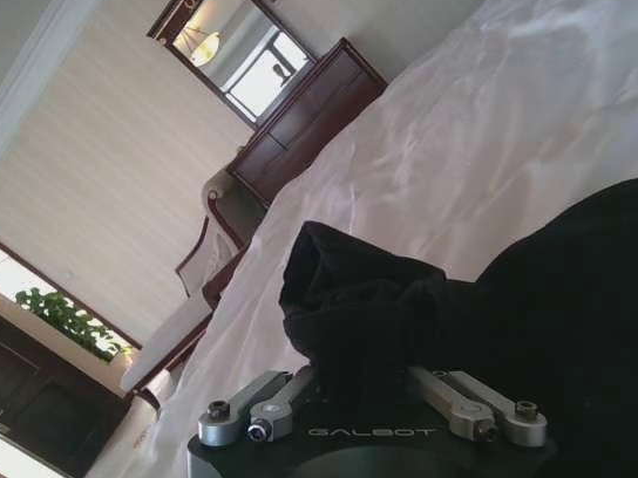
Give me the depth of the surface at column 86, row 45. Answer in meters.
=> 3.422 m
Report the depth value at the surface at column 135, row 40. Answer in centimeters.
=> 338.1 cm
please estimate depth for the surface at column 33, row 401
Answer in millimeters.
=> 4212 mm
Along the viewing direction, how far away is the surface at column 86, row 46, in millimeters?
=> 3421 mm
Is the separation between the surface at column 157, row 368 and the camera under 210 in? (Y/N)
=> Y
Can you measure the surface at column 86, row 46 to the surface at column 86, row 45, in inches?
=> 0.3 in
